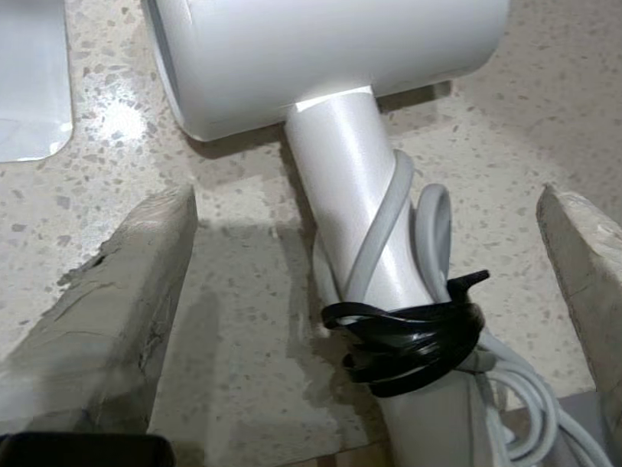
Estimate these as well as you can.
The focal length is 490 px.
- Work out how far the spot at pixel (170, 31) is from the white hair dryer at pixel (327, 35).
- 4.7 cm.
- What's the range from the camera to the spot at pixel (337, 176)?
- 16.1 cm.
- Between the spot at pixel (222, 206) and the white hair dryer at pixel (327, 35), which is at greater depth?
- The spot at pixel (222, 206).
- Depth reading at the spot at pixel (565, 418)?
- 20.5 cm.
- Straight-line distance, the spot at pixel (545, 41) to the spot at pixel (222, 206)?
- 18.7 cm.
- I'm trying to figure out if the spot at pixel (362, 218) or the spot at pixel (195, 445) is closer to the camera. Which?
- The spot at pixel (362, 218).
